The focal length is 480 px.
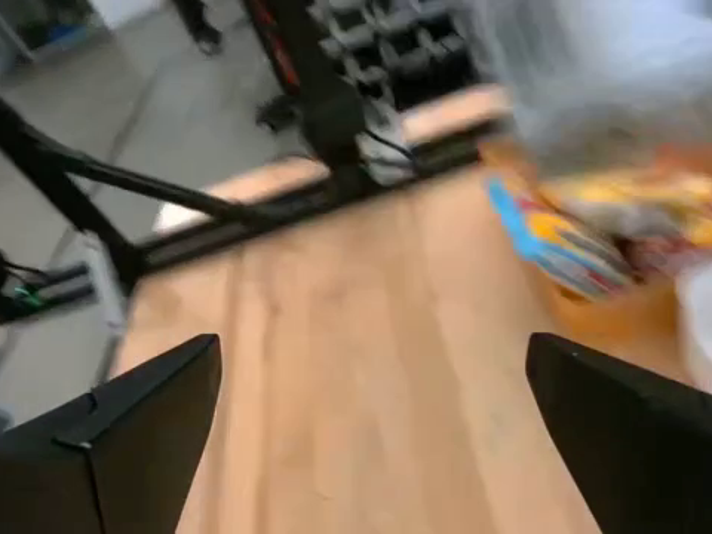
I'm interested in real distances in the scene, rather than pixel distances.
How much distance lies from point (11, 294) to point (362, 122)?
629 mm

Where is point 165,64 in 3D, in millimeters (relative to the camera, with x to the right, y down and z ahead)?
(-1772, -1877, 4315)

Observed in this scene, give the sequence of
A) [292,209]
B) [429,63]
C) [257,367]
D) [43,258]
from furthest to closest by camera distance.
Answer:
[43,258]
[429,63]
[292,209]
[257,367]

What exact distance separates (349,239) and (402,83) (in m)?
1.78

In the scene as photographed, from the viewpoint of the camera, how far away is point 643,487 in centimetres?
7.6

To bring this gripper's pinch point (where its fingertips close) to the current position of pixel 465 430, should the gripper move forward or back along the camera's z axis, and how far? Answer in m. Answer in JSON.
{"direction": "forward", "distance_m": 0.295}

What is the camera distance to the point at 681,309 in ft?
1.16

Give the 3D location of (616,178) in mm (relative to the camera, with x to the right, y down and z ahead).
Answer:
(218, -74, 416)

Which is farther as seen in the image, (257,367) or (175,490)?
(257,367)

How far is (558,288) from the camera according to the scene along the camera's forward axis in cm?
40.1

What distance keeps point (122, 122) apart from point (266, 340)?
3.79 meters

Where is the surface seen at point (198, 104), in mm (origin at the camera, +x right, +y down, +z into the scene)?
(-1133, -1161, 3349)

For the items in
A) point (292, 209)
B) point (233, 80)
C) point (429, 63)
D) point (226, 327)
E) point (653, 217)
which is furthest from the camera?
point (233, 80)

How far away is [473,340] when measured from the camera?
1.514 feet

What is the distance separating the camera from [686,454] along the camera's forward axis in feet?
0.22

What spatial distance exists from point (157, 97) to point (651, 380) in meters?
4.31

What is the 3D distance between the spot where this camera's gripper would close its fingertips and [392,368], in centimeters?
37.0

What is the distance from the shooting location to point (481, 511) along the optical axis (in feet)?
1.18

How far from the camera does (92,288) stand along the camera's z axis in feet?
2.41

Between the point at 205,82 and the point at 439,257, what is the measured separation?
360.0 cm

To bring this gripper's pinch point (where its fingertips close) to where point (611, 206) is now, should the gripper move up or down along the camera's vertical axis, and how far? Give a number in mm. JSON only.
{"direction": "up", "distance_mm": 70}

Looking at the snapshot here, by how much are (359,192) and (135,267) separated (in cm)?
36.1

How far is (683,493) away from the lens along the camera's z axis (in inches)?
2.69

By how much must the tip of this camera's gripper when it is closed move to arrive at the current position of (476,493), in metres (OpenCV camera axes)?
(0.088, 0.154, 0.260)

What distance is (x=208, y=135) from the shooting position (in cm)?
293.3

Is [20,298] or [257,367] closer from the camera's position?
[257,367]

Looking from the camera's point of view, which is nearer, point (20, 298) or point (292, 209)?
point (292, 209)
